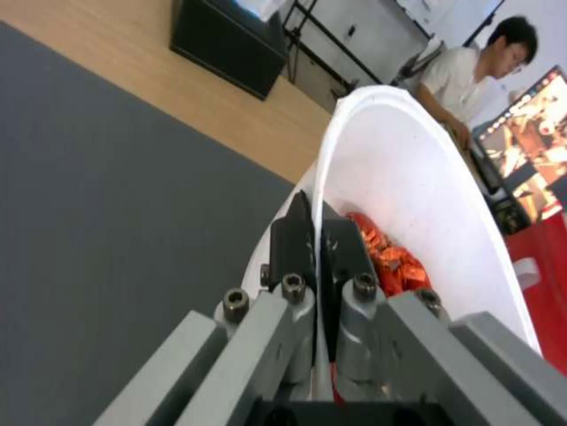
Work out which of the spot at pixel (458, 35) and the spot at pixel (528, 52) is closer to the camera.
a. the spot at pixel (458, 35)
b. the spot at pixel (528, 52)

b

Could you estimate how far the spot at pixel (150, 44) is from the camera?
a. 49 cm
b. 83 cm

a

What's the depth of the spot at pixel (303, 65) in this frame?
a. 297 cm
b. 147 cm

a

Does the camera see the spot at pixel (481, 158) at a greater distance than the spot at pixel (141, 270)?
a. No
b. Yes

b

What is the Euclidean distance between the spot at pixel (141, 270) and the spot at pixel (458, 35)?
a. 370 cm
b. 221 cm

a

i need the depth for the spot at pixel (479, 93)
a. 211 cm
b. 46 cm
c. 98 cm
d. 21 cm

a

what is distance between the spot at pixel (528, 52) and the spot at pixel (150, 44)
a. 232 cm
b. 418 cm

a

